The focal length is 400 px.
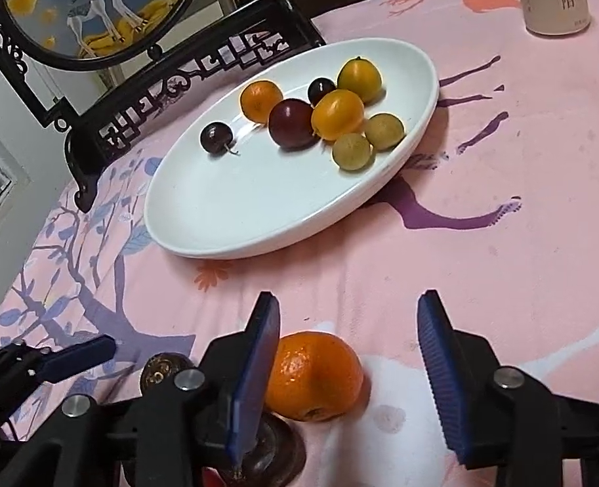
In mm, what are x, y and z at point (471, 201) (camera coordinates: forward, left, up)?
(211, -96, 22)

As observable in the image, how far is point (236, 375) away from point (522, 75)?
0.947 feet

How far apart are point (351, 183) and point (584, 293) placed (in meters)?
0.16

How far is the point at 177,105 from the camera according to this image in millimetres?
536

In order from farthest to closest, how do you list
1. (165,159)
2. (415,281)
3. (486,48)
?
1. (165,159)
2. (486,48)
3. (415,281)

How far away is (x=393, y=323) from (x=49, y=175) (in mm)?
1434

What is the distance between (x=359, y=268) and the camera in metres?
0.22

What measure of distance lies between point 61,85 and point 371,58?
1.40 metres

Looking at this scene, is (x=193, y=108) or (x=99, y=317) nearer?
(x=99, y=317)

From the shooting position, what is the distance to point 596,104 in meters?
0.20

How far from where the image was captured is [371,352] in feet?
0.62

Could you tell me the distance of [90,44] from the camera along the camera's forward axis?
42.3 cm

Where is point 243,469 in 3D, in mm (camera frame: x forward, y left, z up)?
(157, 27, -100)

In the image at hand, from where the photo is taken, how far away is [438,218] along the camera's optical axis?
21.6 centimetres

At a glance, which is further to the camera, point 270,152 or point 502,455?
point 270,152

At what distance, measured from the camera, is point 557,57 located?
247 millimetres

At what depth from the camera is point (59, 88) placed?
4.057 feet

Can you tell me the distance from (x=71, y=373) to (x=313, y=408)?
16.5 cm

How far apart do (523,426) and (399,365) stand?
11.5cm

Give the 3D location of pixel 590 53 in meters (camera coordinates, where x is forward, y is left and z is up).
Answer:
(0.231, -0.226, 0.146)

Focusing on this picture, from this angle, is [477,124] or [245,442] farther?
[477,124]

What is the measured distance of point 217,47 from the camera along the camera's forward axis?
18.12 inches

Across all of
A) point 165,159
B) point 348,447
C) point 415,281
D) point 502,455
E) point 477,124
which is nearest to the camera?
point 502,455
